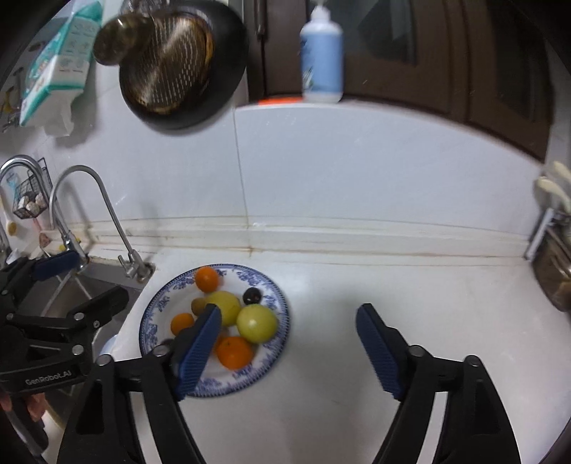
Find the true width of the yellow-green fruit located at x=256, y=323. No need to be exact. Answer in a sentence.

The real width of the yellow-green fruit located at x=256, y=323 is roughly 47 mm.

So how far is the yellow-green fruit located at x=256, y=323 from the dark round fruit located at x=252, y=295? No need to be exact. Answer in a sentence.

A straight line from the yellow-green fruit located at x=256, y=323 to the dark round fruit located at x=252, y=295 would be 62 mm long.

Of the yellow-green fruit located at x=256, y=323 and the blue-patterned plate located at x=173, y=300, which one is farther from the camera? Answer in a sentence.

Between the blue-patterned plate located at x=173, y=300 and the yellow-green fruit located at x=256, y=323, the more distant from the lens is the blue-patterned plate.

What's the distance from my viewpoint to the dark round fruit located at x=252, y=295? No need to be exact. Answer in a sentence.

In this image, the depth of the dark round fruit located at x=252, y=295 is roughly 294 mm.

